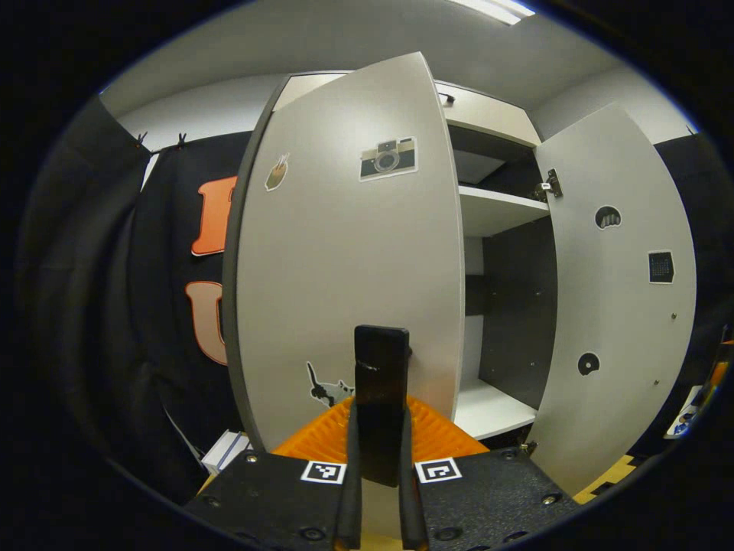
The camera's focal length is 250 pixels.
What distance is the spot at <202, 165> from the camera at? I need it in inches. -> 21.7
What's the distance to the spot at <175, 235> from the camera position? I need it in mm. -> 538
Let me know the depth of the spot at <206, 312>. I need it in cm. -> 54.7
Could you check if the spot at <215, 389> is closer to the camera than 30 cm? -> no
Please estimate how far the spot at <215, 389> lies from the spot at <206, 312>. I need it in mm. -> 259
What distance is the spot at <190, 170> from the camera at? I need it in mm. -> 543
